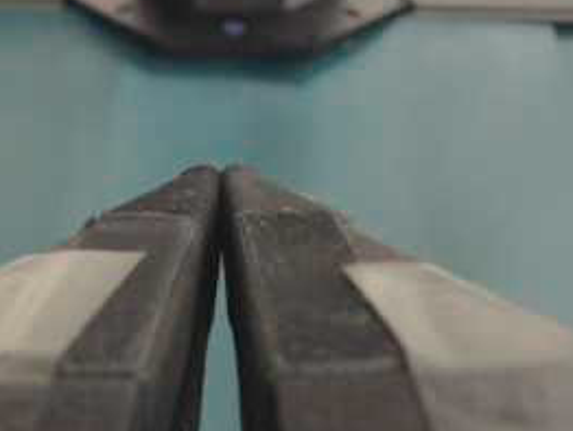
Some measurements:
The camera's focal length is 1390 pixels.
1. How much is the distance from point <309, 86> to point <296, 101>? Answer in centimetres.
1.7 cm
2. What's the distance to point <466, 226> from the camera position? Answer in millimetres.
620 mm
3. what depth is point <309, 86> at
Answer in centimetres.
71.0 cm
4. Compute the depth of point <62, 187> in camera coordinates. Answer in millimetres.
630 mm
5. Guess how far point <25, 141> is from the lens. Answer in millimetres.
659 mm
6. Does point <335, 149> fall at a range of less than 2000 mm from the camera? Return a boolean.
true
